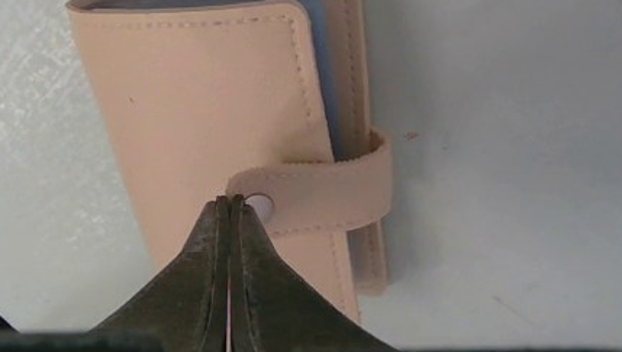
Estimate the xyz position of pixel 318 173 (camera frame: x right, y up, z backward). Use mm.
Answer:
(1, 1, -152)

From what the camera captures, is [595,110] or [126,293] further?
[126,293]

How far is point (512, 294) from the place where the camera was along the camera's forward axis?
194 mm

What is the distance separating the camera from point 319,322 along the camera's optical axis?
0.081 m

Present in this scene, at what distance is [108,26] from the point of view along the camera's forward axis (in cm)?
15.1

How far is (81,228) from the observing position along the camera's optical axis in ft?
0.760

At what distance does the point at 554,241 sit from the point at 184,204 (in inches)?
4.02

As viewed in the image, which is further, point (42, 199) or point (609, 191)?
point (42, 199)

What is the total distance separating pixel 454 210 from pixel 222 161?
2.65 inches

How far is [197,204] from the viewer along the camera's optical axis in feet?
0.575

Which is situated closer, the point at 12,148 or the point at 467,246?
the point at 467,246

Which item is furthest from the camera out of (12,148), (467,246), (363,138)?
(12,148)

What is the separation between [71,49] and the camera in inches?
7.22

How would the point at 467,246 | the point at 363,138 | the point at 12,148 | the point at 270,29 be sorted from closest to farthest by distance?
the point at 270,29 < the point at 363,138 < the point at 467,246 < the point at 12,148

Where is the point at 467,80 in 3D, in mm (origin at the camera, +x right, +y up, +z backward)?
(38, 24, -158)

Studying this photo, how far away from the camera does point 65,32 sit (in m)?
0.180

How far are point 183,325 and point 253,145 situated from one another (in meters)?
0.083

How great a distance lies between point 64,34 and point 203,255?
11.0 centimetres

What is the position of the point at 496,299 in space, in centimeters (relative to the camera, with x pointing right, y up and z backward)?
(5.5, -3.7, -19.7)

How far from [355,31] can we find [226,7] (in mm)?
31

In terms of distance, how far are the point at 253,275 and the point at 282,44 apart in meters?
0.061

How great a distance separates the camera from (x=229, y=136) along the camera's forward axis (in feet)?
0.515

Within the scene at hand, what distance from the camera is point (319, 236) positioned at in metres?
0.166
